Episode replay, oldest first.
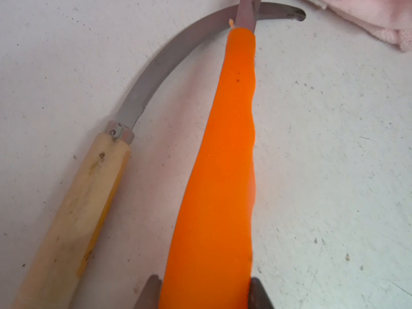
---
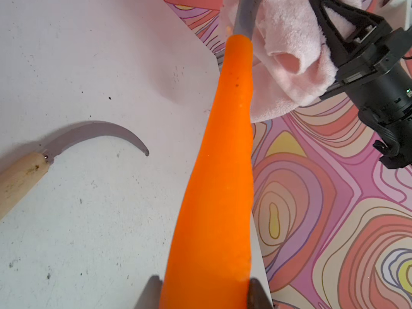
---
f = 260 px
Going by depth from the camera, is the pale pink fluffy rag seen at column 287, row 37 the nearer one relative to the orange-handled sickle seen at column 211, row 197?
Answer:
nope
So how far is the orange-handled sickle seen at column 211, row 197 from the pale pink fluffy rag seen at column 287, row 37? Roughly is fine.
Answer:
8 in
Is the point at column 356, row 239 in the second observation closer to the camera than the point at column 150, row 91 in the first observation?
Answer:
nope
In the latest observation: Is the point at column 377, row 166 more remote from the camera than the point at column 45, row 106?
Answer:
yep
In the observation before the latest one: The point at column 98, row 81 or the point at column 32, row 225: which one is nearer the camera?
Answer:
the point at column 32, row 225
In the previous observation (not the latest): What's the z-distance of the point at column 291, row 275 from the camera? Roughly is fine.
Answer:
6 in
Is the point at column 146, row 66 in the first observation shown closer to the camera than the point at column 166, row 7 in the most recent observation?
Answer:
yep
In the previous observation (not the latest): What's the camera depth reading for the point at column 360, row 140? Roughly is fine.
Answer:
7 in
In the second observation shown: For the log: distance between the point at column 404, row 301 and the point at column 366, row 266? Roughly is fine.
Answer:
4 in
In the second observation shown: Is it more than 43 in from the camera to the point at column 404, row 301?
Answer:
nope
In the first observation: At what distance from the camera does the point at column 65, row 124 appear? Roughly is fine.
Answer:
6 in
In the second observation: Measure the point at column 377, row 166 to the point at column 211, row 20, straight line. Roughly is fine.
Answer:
22 in
